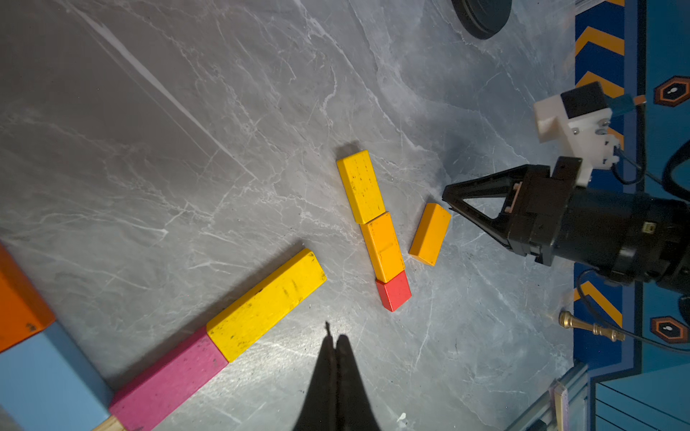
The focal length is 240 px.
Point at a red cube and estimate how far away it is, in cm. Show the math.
Location: (394, 291)
Opposite edges: (380, 297), (409, 287)
Apparent size = √((409 - 380)² + (297 - 287)²) = 31 px
Physical size ≈ 3.3 cm
Depth = focal length × physical size / apparent size = 240 × 3.3 / 31 = 25.5 cm
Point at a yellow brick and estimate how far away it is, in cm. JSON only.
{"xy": [360, 186], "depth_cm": 22.2}
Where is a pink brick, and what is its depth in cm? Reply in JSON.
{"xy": [167, 377], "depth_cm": 15.7}
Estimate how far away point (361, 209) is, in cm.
22.5
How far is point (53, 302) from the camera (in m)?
0.140
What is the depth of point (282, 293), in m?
0.190
